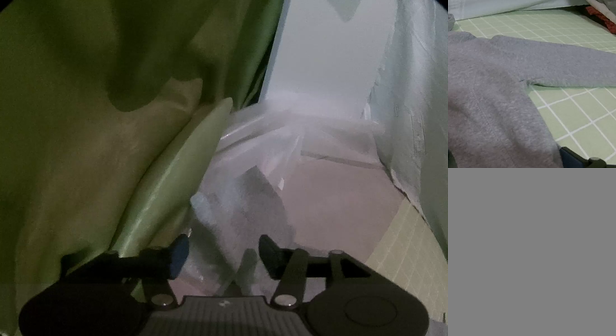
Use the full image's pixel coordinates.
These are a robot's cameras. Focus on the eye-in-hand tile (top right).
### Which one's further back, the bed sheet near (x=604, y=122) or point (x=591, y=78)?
Point (x=591, y=78)

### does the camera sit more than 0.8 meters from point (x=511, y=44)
No

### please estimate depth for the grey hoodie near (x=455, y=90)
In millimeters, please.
About 180 millimeters

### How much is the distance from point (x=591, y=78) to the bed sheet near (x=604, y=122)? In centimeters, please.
About 9.1 centimeters

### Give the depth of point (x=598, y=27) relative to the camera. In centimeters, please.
About 54.8 centimeters

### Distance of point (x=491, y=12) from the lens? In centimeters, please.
About 48.1 centimeters

